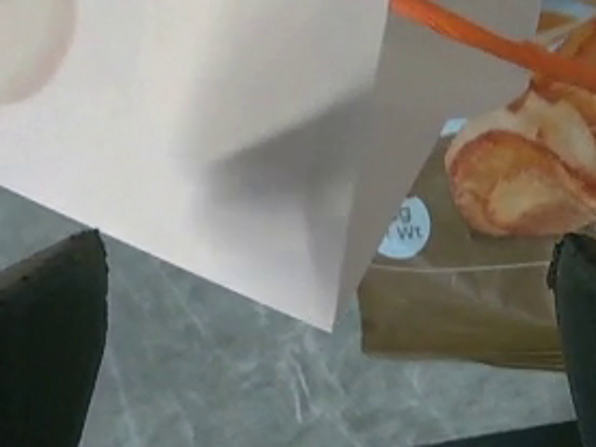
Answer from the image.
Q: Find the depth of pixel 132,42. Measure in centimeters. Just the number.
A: 16.4
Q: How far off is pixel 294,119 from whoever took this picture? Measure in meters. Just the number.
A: 0.149
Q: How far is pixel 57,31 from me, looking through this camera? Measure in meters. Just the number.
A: 0.172
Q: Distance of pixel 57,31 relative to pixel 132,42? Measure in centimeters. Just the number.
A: 1.9
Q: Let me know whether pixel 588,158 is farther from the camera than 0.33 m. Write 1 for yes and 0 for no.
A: 0
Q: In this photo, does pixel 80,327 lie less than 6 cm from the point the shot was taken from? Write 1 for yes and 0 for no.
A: 0
